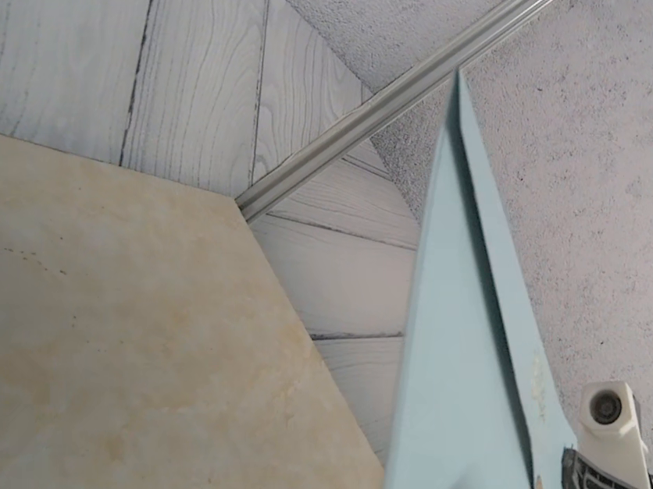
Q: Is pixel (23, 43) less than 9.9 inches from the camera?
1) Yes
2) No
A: 2)
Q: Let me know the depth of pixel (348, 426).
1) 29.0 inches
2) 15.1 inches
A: 1)
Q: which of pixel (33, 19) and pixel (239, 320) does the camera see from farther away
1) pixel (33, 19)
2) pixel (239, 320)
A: 2)
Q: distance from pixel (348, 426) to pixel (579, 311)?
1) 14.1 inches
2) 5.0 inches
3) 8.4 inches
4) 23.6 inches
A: 1)
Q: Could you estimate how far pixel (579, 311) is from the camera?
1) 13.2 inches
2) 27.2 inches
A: 2)
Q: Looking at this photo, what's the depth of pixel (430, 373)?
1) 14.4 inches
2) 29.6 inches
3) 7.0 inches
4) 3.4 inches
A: 4)
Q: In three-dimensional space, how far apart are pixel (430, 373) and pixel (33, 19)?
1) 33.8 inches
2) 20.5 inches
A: 2)
